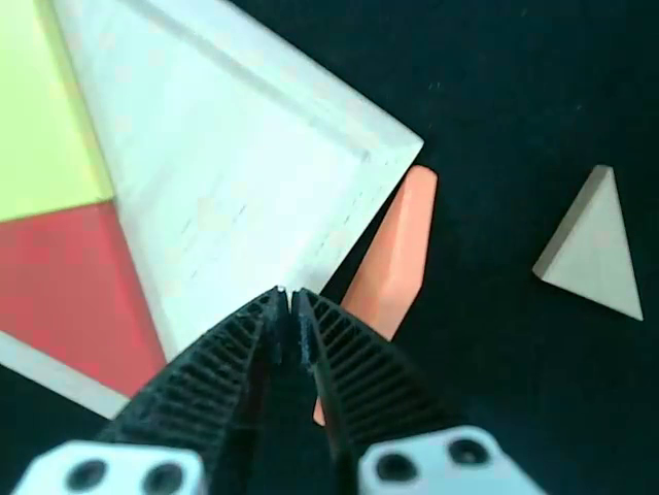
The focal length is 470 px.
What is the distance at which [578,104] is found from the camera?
0.438 feet

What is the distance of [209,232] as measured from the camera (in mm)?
140

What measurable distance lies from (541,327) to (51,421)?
0.166 m

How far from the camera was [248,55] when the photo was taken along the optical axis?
4.96 inches

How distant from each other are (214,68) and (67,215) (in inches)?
2.32

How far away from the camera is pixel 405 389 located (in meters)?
0.092

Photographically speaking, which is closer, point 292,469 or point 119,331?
point 119,331

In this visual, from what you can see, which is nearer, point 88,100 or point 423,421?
point 423,421

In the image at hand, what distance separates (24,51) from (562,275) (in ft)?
0.531

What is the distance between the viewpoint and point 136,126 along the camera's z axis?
131 mm

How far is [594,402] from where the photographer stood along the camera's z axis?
0.162 m

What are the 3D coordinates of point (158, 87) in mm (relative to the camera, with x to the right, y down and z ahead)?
(-45, -42, 128)

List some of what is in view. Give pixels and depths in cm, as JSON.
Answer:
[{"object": "small pale triangle", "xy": [594, 249], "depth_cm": 13.7}, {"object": "orange parallelogram", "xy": [396, 253], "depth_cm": 12.7}]

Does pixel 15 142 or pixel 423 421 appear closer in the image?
pixel 423 421

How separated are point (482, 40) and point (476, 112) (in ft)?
0.062

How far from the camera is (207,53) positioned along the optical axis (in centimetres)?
12.6

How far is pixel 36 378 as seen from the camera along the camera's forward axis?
14.9 centimetres

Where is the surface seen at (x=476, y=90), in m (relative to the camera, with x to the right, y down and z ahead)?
(0.043, -0.042, 0.132)
